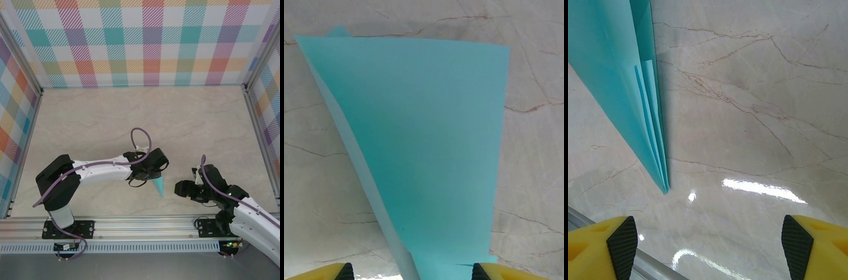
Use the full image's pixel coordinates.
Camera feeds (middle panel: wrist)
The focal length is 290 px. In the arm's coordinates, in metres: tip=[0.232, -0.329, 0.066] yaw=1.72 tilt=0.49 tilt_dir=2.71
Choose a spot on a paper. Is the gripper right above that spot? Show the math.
Paper: at (429, 140)
Going straight down, the gripper lands at: (384, 238)
Error right in the picture ≈ 0.021 m
Error up in the picture ≈ 0.047 m
Picture right, in the arm's axes = (cos(yaw), sin(yaw)) = (cos(1.72), sin(1.72)) = (-0.149, 0.989)
Picture up, in the arm's axes = (-sin(yaw), cos(yaw)) = (-0.989, -0.149)
Move = error right × picture right + error up × picture up = 0.021 × (-0.149, 0.989) + 0.047 × (-0.989, -0.149) = (-0.050, 0.014) m
New position = tip + move = (0.232, -0.329) + (-0.050, 0.014) = (0.182, -0.315) m
Distance to move = √((-0.050)² + 0.014²) = 0.052 m
Lined up (within 0.02 m)? 0.052 ≥ 0.02, so no
